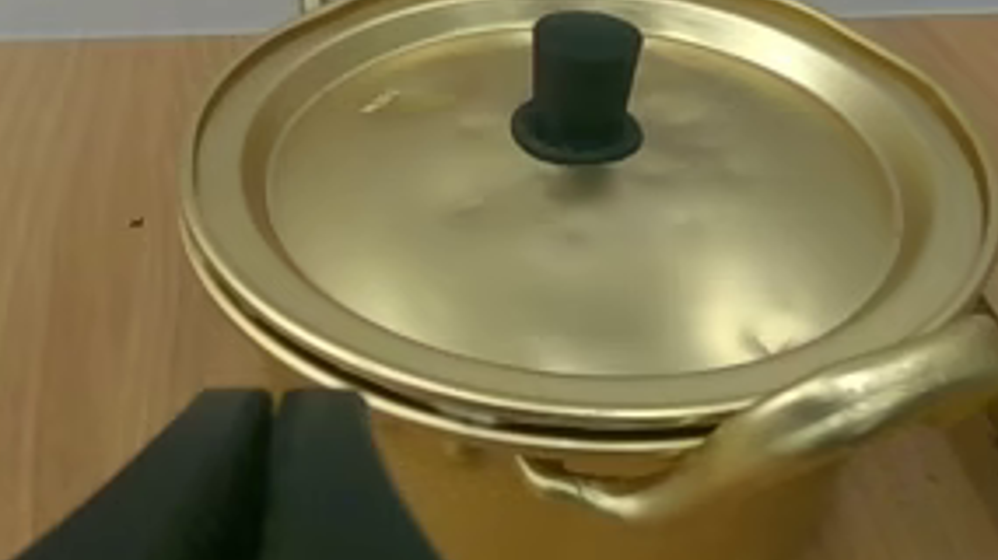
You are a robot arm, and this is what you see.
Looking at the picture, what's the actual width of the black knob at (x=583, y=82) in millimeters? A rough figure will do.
21 millimetres
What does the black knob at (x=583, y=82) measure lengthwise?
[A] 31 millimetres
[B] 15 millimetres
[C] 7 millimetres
A
